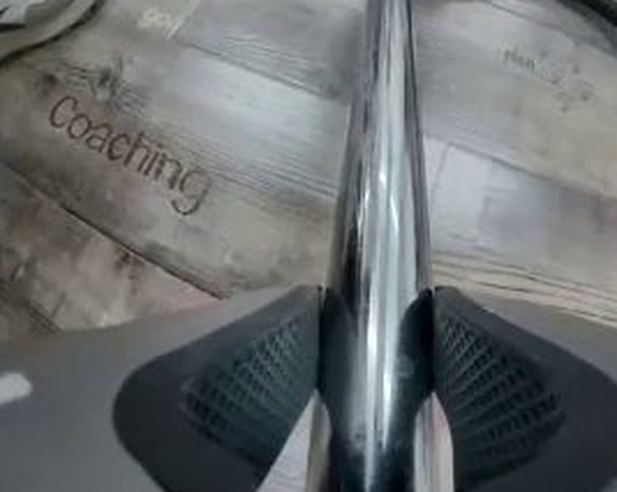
What's the z-distance of point (326,155) from the camera? Reply in plain English.

28.7 centimeters, roughly.

What's the z-distance of point (315,33) from the camera? Reply in plain English.

30.0 centimeters, roughly.

What's the z-distance of point (114,12) from the camera? Reply in plain English.

32.0 centimeters, roughly.

What's the z-distance of point (109,241) from the camera? Reply in plain English.

29.5 centimeters, roughly.

What's the z-distance of point (294,58) from the camera? Reply in plain English.

29.9 centimeters, roughly.

